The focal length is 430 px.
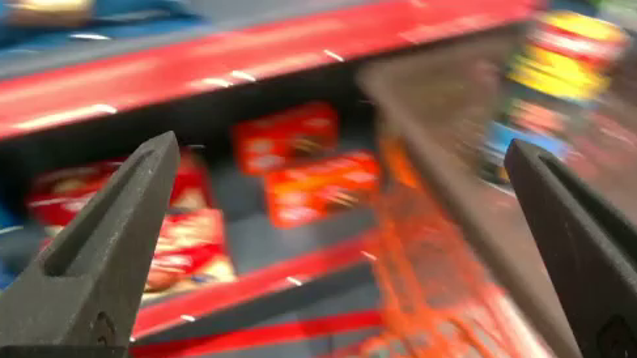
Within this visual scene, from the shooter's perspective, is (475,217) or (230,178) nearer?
(475,217)

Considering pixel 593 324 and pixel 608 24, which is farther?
pixel 608 24

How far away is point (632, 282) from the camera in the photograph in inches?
2.97

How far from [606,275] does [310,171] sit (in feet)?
1.647

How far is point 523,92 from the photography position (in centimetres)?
30.0

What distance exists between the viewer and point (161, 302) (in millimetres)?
578

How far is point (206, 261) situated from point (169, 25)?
0.319 meters

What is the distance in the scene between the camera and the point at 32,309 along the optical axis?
0.221ft

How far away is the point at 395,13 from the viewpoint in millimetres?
346

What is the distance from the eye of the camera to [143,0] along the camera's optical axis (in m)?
0.301

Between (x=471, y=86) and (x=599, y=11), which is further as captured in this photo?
(x=471, y=86)

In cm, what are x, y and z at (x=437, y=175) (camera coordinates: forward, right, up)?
(34.5, 9.5, 0.3)

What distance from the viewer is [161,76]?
310 mm

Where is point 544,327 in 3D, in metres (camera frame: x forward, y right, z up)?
(0.286, 0.149, -0.097)

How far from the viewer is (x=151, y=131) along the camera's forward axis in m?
0.677

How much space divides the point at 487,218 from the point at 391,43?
0.161 m

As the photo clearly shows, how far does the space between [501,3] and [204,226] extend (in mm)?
402
